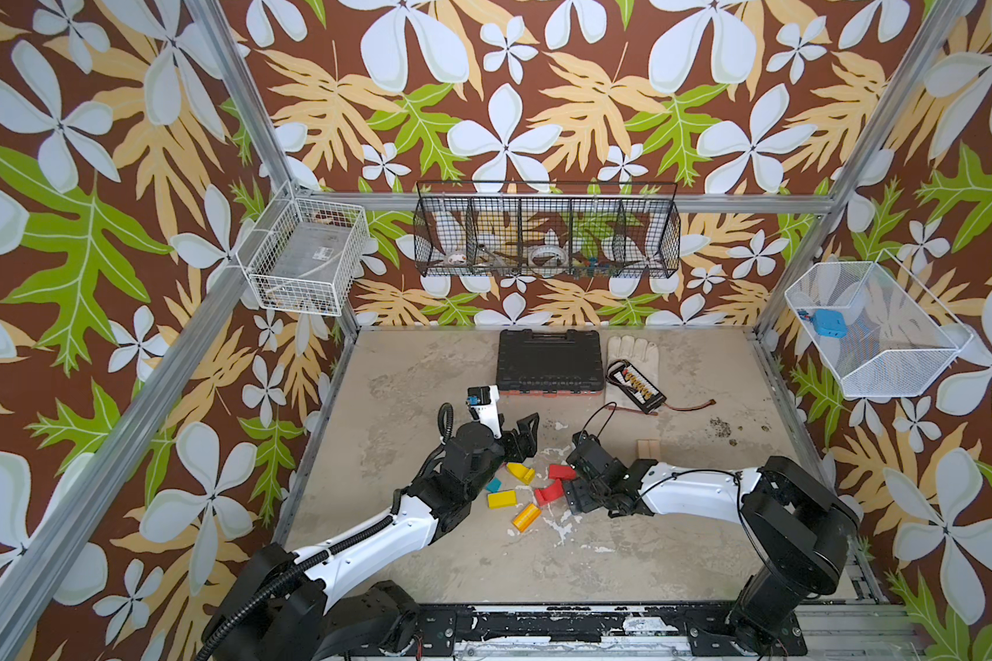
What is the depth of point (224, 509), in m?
0.744
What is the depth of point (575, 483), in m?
0.825
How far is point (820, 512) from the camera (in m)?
0.485
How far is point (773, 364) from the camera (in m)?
1.209
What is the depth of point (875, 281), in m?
0.853
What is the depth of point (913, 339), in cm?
75.5
